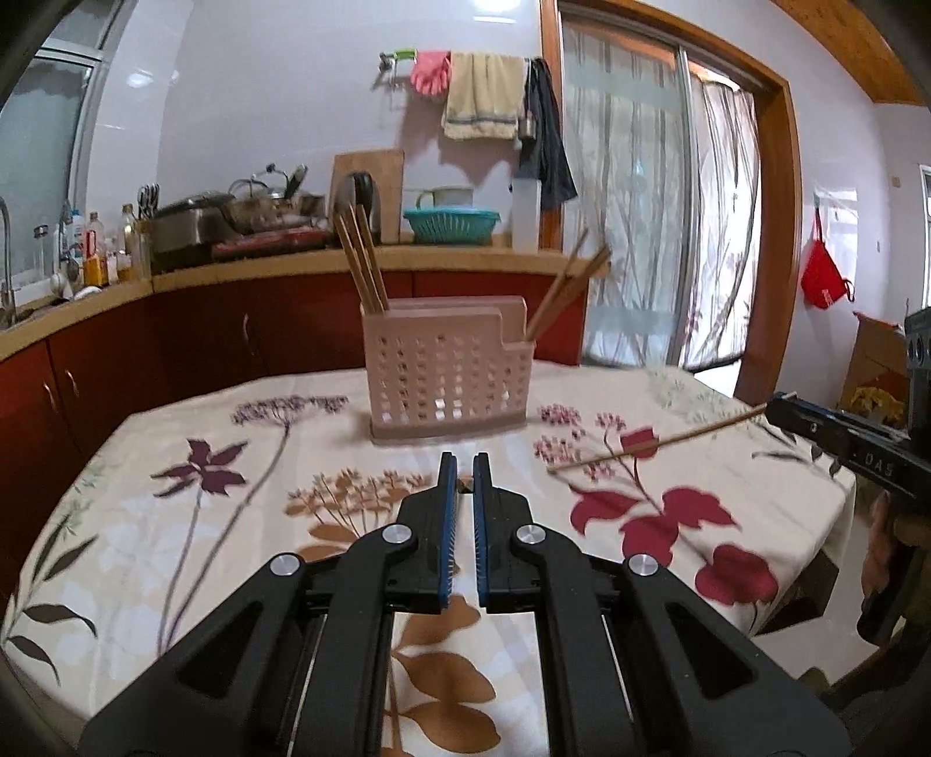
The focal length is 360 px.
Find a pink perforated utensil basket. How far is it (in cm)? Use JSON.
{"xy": [447, 364], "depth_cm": 35.5}
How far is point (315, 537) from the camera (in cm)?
24.3
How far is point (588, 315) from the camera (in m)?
1.500
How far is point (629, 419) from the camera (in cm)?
44.0
